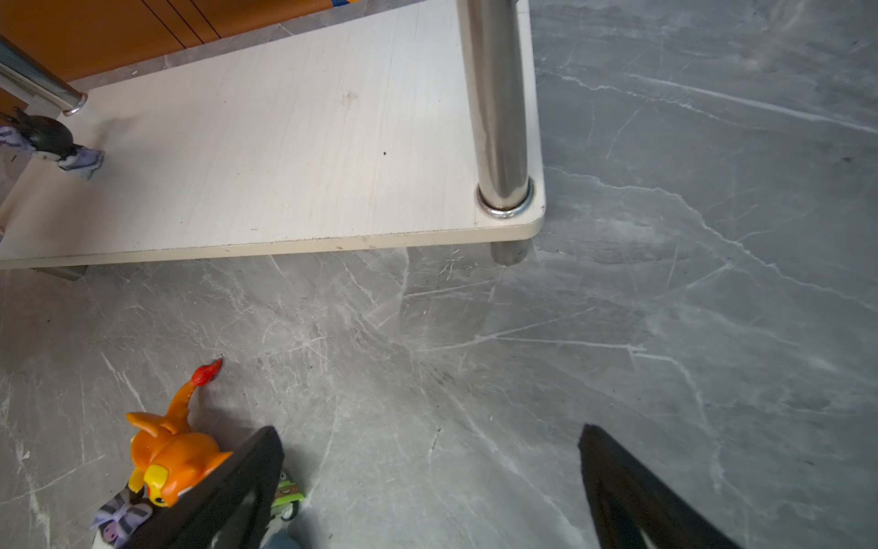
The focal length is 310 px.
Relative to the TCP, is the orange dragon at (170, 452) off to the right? nope
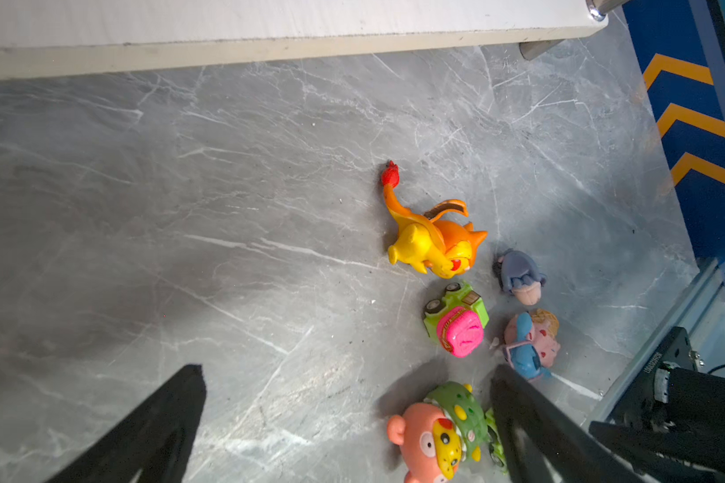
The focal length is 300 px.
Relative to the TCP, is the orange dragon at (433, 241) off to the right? yep
